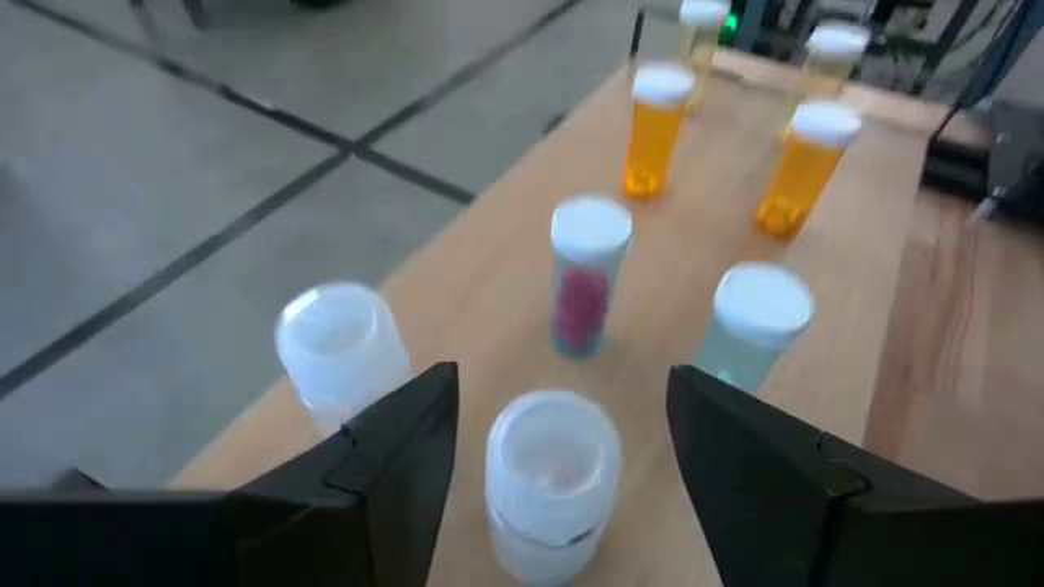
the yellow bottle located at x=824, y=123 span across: 22 mm.
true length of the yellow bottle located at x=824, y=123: 63 mm.
